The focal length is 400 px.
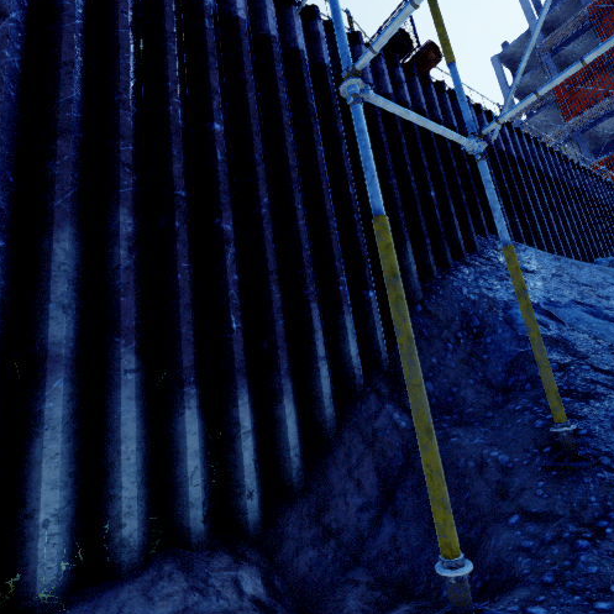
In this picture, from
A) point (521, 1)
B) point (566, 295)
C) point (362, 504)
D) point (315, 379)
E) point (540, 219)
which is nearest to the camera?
point (362, 504)

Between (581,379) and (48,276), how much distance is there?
4.88m

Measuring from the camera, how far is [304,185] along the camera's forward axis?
540 cm

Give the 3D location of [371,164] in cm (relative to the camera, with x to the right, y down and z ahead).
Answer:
(41, -90, 244)

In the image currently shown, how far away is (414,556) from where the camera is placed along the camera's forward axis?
3025 millimetres

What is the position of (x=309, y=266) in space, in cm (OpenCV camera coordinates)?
(5, -51, 484)

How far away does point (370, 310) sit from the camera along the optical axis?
5222mm

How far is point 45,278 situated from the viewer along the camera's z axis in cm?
334

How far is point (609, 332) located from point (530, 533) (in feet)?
10.8

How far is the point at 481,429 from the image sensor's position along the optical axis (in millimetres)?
3768

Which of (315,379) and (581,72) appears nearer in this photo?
(315,379)

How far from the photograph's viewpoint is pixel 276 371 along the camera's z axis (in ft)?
13.8

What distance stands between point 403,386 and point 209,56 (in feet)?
15.7

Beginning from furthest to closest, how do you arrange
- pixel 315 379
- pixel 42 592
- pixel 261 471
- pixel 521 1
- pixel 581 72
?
pixel 521 1, pixel 581 72, pixel 315 379, pixel 261 471, pixel 42 592

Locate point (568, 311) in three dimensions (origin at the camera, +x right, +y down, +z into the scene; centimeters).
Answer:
(354, 6, 510)

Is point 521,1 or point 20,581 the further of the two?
point 521,1

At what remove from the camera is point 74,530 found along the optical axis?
3.05 m

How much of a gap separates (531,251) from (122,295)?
23.4 ft

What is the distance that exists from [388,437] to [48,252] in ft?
11.6

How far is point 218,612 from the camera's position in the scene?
267cm

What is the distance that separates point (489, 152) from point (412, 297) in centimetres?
550

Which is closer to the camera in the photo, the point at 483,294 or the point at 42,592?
the point at 42,592

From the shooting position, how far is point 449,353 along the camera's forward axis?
16.4 feet
